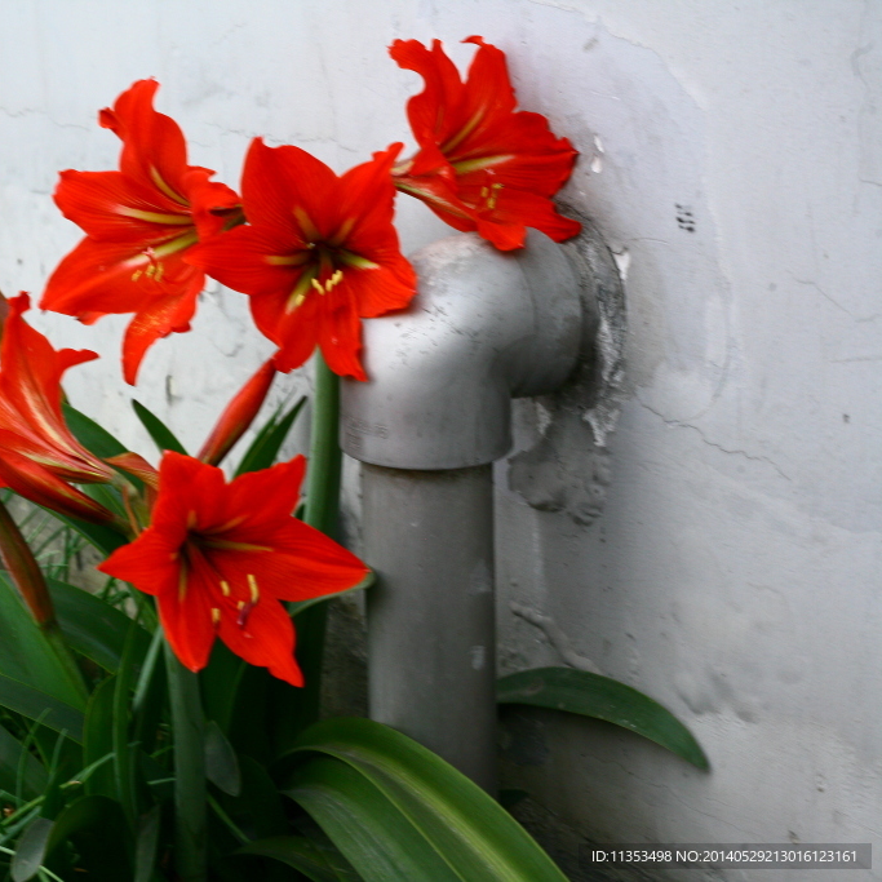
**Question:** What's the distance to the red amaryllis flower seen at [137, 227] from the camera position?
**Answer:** The picture puts the red amaryllis flower seen at [137, 227] at a depth of 69.6 cm.

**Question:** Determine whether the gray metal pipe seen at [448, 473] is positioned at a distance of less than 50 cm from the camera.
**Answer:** nope

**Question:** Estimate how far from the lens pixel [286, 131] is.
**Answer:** In camera coordinates, pixel [286, 131] has a depth of 84.2 cm.

